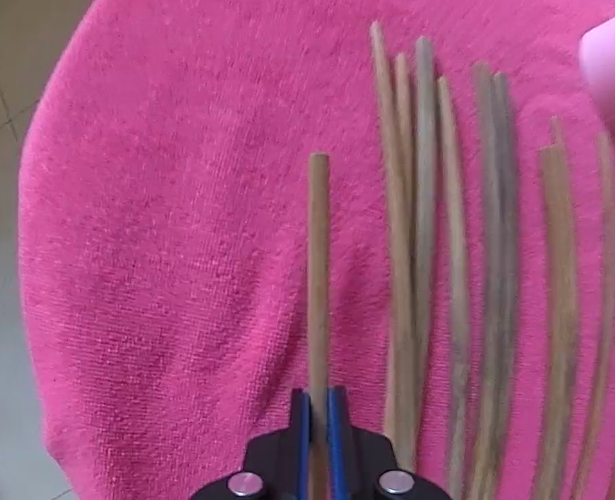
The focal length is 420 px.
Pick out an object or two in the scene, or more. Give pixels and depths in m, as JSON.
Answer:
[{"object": "stick", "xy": [318, 278], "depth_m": 0.121}]

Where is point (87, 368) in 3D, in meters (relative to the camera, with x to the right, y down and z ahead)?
(-0.071, 0.036, 0.116)

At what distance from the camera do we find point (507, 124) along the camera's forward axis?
155 millimetres

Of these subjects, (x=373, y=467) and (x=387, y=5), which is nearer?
(x=373, y=467)

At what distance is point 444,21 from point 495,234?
9.6cm

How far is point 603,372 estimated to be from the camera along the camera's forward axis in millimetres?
162

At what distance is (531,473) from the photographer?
0.494 ft

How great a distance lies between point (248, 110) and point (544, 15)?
6.75 inches

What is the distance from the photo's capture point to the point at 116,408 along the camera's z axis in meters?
0.12

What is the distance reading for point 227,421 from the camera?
125 millimetres

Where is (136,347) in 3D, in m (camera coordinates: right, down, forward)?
(-0.054, 0.030, 0.121)

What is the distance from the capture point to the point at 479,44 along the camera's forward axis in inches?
6.24

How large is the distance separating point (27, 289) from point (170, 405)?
0.205 ft

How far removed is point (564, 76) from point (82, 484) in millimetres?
279

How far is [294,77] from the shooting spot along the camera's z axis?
13.9 cm

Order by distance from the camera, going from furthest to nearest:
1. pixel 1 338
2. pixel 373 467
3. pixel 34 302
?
pixel 1 338
pixel 34 302
pixel 373 467

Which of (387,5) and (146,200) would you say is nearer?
(146,200)

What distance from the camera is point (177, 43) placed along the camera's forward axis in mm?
131
